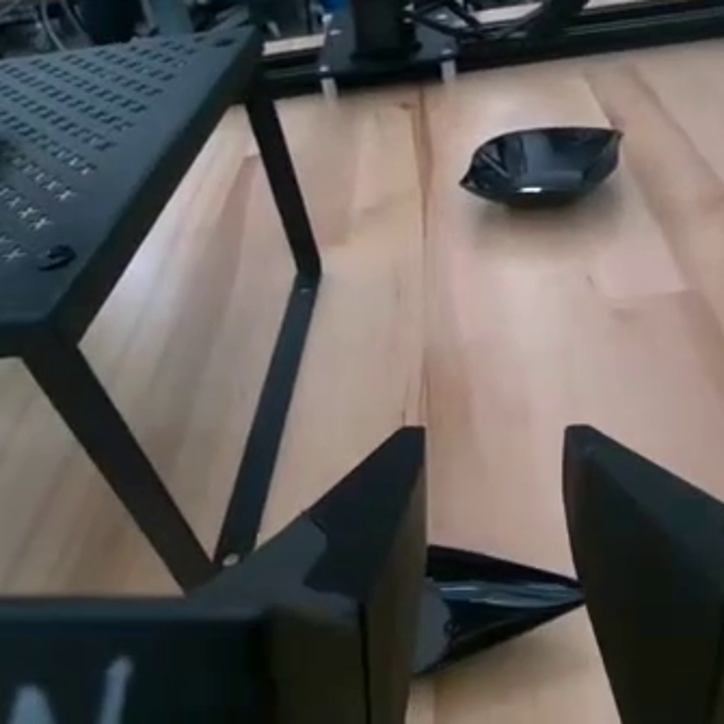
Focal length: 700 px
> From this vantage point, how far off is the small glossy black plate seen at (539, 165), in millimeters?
437 mm
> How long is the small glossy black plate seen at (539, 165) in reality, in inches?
3.5 in
